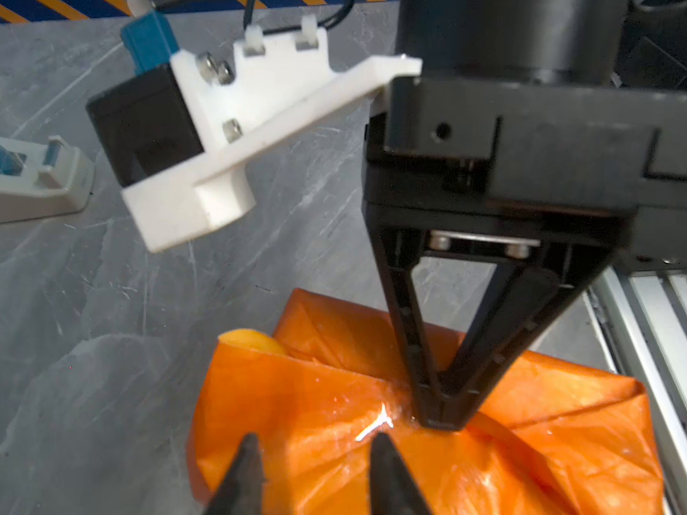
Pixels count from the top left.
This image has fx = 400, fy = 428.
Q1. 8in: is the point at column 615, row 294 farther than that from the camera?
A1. yep

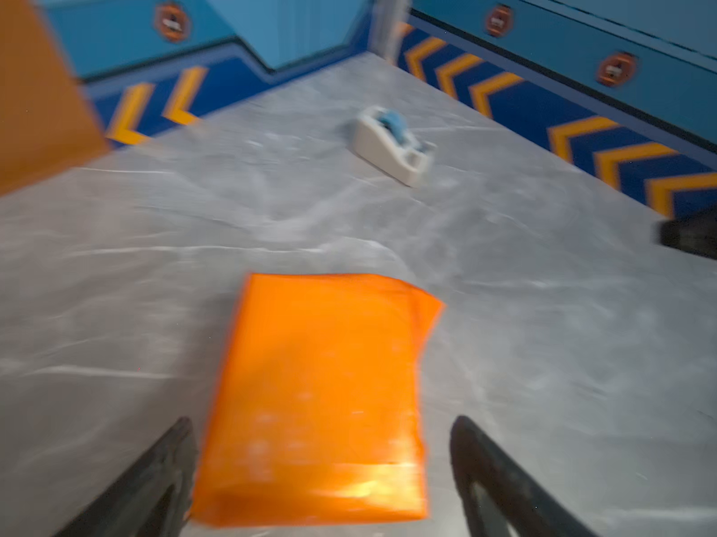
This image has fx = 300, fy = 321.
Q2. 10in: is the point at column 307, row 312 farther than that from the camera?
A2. nope

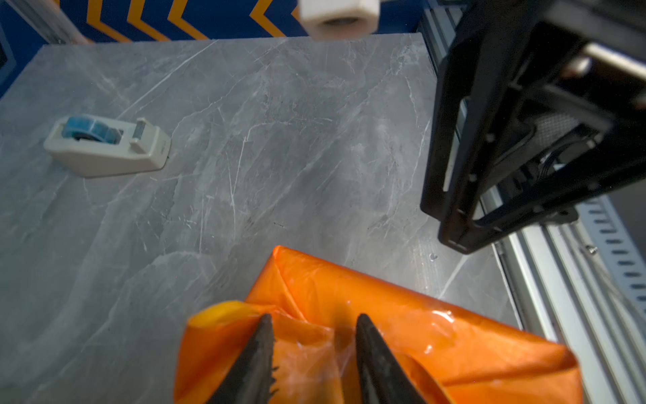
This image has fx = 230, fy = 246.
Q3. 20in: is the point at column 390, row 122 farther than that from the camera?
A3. nope

